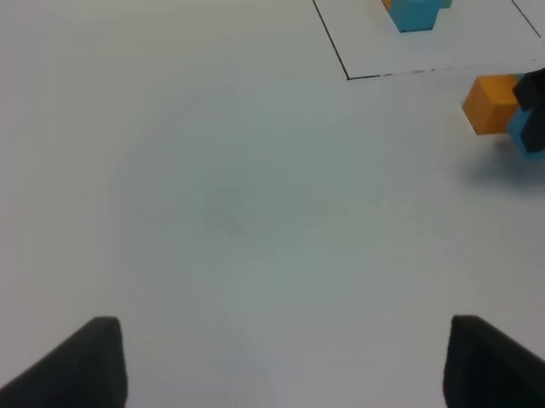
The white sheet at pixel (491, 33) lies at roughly 597 mm from the camera.
